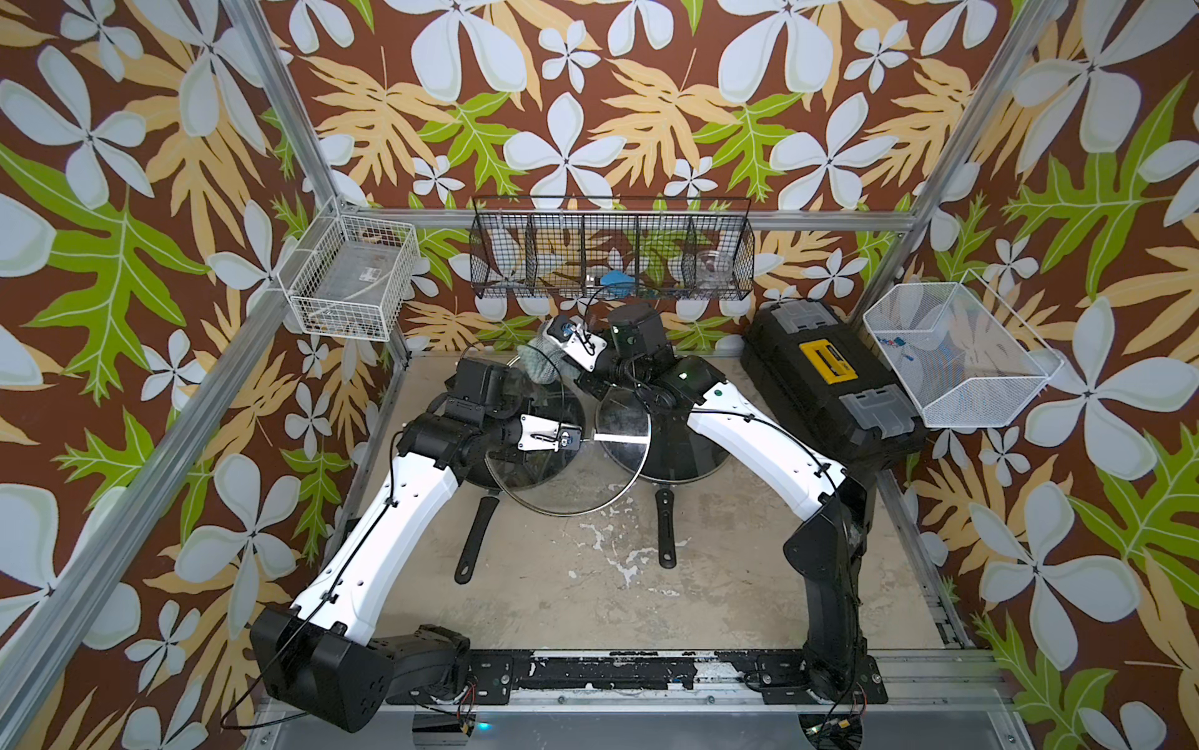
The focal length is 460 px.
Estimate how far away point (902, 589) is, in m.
0.851
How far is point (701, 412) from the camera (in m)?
0.555
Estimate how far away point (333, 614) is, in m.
0.400
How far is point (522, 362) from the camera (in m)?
0.763
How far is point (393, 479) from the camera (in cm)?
48.0
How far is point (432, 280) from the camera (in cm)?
109.6
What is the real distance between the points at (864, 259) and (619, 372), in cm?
75.6
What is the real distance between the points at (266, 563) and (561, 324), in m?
0.626
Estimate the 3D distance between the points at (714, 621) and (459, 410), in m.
0.599
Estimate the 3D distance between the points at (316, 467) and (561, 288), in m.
0.650
